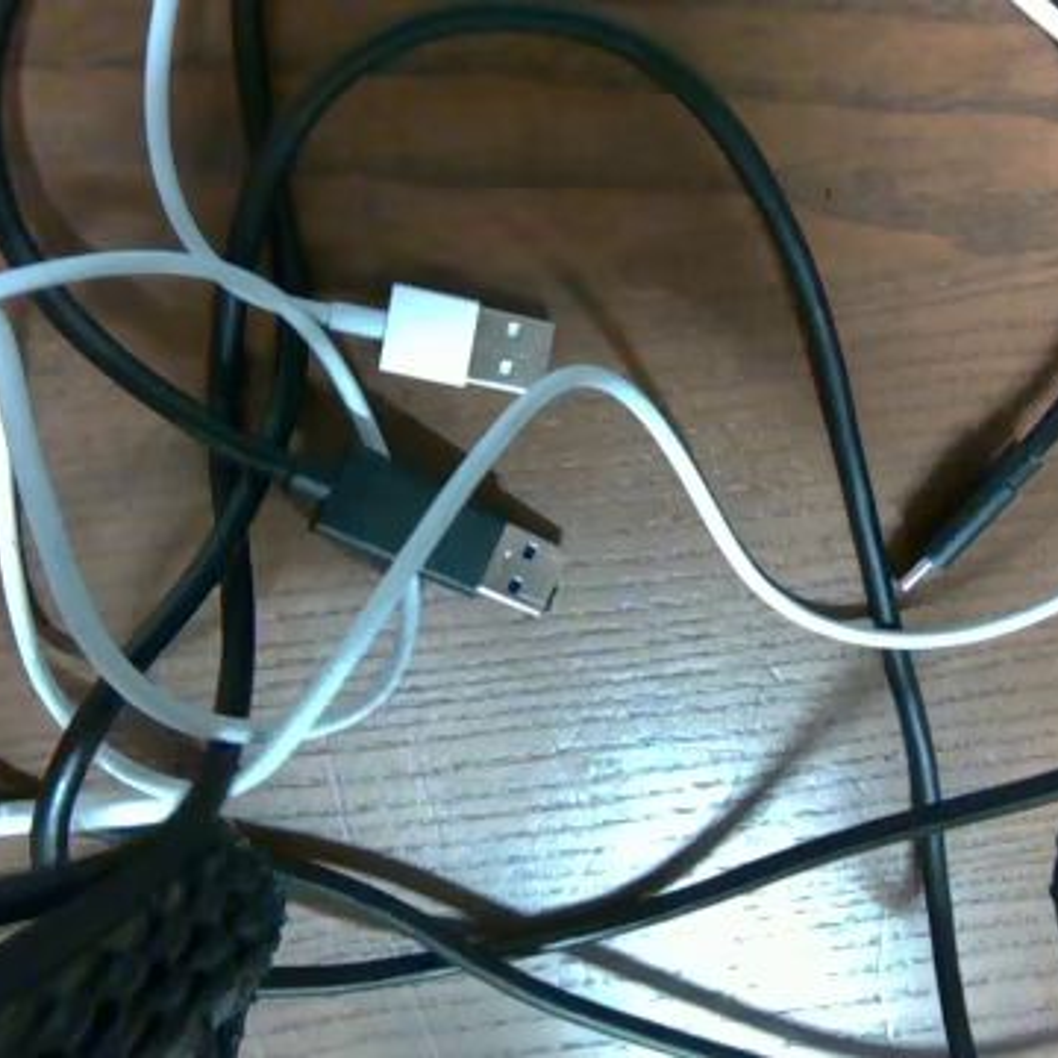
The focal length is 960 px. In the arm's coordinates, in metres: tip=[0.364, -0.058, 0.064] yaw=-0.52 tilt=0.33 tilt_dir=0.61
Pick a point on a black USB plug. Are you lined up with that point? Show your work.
Black USB plug: pixel (495, 559)
Spot straight below the gripper: (590, 659)
Offset right in the picture ≈ -0.016 m
Offset up in the picture ≈ 0.018 m
Picture right, in the arm's axes = (cos(yaw), sin(yaw)) = (cos(-0.52), sin(-0.52)) = (0.868, -0.497)
Picture up, in the arm's axes = (-sin(yaw), cos(yaw)) = (0.497, 0.868)
Move = offset right · picture right + offset up · picture up = -0.016 · (0.868, -0.497) + 0.018 · (0.497, 0.868) = (-0.005, 0.024) m
Goal = tip + move = (0.364, -0.058) + (-0.005, 0.024) = (0.359, -0.034) m
Length of the move = √((-0.005)² + 0.024²) = 0.025 m
Lined up (within 0.02 m)? 0.025 ≥ 0.02, so no
